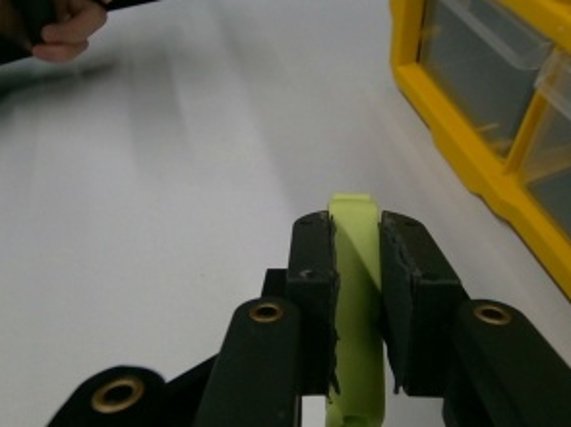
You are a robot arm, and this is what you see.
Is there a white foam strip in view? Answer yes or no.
no
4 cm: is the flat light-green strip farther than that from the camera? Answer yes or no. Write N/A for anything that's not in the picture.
yes
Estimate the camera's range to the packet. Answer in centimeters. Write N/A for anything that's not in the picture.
N/A
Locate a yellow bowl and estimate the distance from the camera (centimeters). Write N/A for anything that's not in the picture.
N/A
